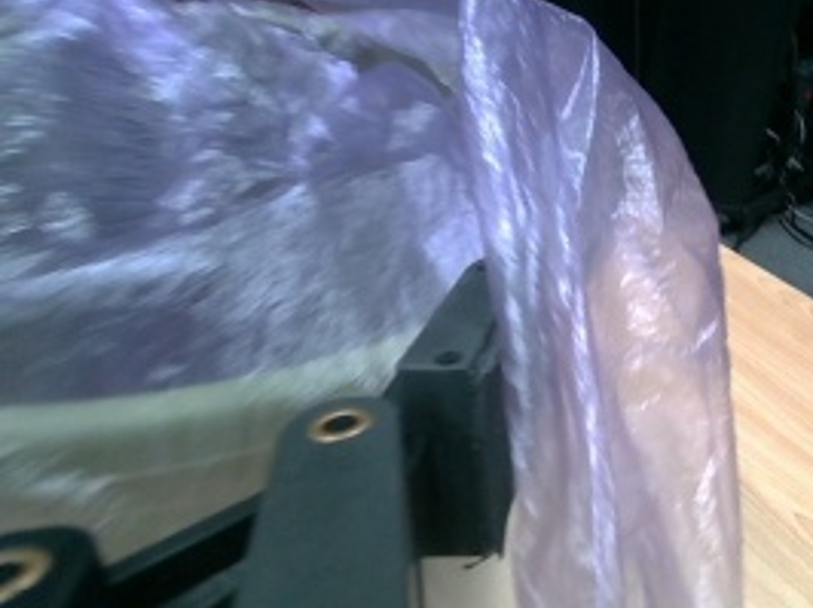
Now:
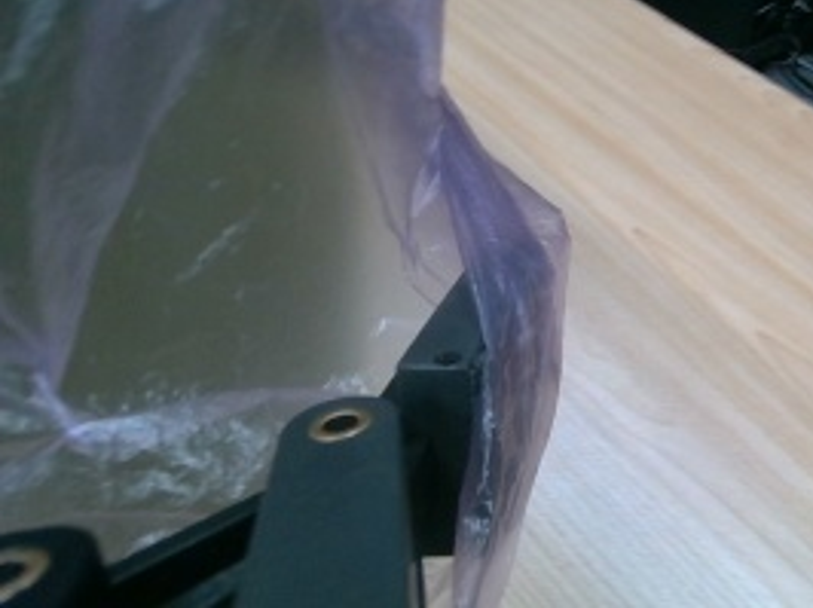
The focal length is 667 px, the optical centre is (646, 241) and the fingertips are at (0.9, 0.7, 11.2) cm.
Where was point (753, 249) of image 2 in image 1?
[784, 437]
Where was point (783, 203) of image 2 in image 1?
[805, 394]
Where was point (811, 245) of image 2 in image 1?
out of view
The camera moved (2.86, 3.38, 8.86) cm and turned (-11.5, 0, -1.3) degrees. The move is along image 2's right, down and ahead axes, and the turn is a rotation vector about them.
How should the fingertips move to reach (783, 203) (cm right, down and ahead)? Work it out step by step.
In image 1: (805, 394)
Lens distortion: small
Without the rotation = (805, 394) rotated by (11.5, 0, 1.3) degrees = (799, 261)
Disparity in y = 261 - 203 = 58 px
Pixels from centre = 261 - 241 = 20 px
Depth = (focal length * move down - pixels from centre * move ahead) / disparity = (667 * 3.38 - 20 * 8.86) / 58 = (2254.46 - 177.2) / 58 = 2077.26 / 58 = 35.8 cm
Right of the camera = (x - centre x) * depth / focal length = (783 - 646) * 35.8 / 667 = 7.4 cm
Down from the camera = (y - centre y) * depth / focal length = (203 - 241) * 35.8 / 667 = -2.0 cm
Offset = (right, down, depth) - fingertips = (7.4, -2.0, 35.8) - (0.9, 0.7, 11.2) = (6.5, -2.7, 24.6) cm
Between the fingers? no
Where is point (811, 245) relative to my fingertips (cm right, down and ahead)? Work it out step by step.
In image 1: out of view, so can't triangulate
Depth by eye: about 32.7 cm
Right of the camera = (x - centre x) * depth / focal length = (811 - 646) * 32.7 / 667 = 8.1 cm
Down from the camera = (y - centre y) * depth / focal length = (245 - 241) * 32.7 / 667 = 0.2 cm
Offset = (right, down, depth) - fingertips = (8.1, 0.2, 32.7) - (0.9, 0.7, 11.2) = (7.2, -0.5, 21.5) cm
Between the fingers? no
